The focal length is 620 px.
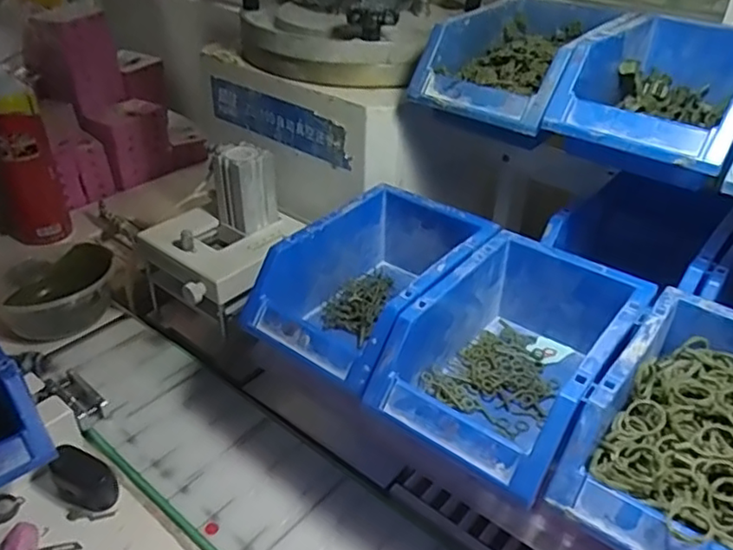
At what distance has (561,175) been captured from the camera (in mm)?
681

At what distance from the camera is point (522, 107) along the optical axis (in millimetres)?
469

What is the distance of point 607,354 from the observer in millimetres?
377

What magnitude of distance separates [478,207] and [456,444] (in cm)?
40.8

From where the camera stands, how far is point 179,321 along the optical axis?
2.220 ft

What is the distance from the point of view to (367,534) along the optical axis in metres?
0.476

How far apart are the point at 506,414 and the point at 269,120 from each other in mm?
371

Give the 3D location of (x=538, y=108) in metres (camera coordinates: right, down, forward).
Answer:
(0.127, -0.122, 0.461)

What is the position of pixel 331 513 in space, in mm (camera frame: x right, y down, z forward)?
(-27, 187, 489)

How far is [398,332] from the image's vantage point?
0.407 metres

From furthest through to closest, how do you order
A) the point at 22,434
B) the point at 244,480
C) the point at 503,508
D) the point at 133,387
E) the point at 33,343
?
the point at 33,343 > the point at 133,387 > the point at 244,480 > the point at 22,434 > the point at 503,508

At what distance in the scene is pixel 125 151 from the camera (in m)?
0.909

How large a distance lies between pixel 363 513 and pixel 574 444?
0.207m

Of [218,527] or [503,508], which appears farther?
[218,527]

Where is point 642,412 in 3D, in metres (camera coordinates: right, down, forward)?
(0.169, 0.084, 0.383)

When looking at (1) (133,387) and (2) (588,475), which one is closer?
(2) (588,475)

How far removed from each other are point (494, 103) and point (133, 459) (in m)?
0.413

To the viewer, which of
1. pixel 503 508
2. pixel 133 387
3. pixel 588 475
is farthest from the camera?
pixel 133 387

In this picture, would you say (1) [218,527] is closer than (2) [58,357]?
Yes

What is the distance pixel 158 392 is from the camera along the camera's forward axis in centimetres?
58.7

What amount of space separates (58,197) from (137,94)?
26.4 cm

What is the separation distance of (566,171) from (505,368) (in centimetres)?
30.1

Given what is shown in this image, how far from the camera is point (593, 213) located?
0.571 metres
